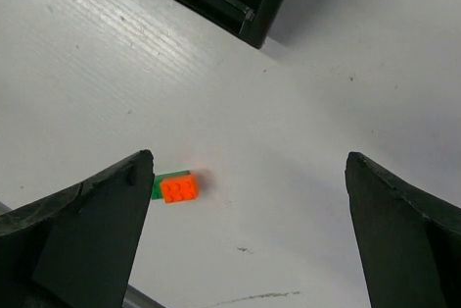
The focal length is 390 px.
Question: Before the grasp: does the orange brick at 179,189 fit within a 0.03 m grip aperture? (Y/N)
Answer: Y.

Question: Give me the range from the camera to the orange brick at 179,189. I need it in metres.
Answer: 0.275 m.

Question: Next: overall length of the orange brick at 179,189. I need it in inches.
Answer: 1.0 in.

